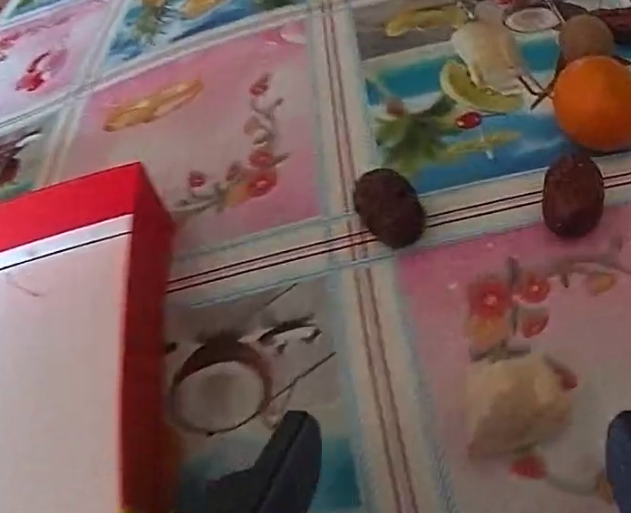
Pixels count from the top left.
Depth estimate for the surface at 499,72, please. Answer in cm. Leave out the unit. 19.7
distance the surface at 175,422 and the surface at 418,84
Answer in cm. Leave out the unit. 14.6
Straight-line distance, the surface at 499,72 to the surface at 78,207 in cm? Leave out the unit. 16.3
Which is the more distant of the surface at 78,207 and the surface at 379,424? surface at 78,207
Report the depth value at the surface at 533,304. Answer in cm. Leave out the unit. 14.0
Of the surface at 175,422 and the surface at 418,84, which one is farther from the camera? surface at 418,84
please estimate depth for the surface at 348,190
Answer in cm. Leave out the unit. 18.2
